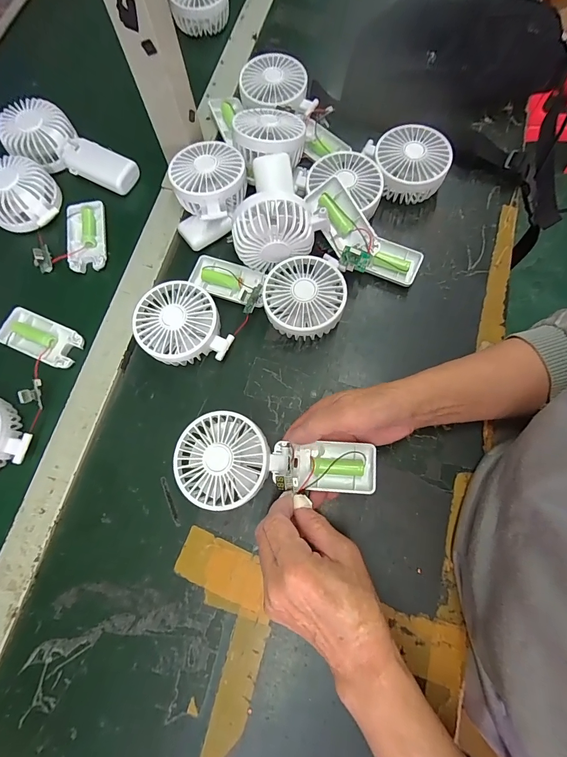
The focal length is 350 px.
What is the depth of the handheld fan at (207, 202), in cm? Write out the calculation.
Endpoints: (204, 141), (204, 248)
Physical size ≈ 12.8 cm
Apparent size = 248 − 141 = 107 px
Depth = focal length × physical size / apparent size = 350 × 12.8 / 107 = 41.9 cm
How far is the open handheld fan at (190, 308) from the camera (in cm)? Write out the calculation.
Endpoints: (136, 305), (260, 305)
Physical size ≈ 13.8 cm
Apparent size = 260 − 136 = 124 px
Depth = focal length × physical size / apparent size = 350 × 13.8 / 124 = 39.0 cm
